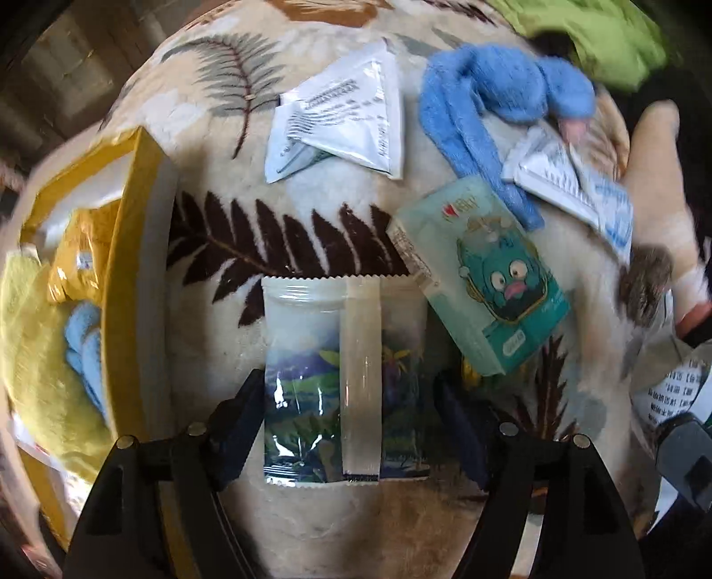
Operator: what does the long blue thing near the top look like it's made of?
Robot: it looks like soft, fuzzy fabric.
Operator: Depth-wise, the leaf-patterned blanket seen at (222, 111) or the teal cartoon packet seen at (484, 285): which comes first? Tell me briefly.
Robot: The teal cartoon packet sits closer.
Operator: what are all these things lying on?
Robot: they're on a beige fabric with a dark leaf pattern.
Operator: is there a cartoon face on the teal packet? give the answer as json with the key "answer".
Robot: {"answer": "yes"}
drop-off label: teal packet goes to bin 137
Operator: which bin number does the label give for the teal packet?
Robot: the label says bin 137.
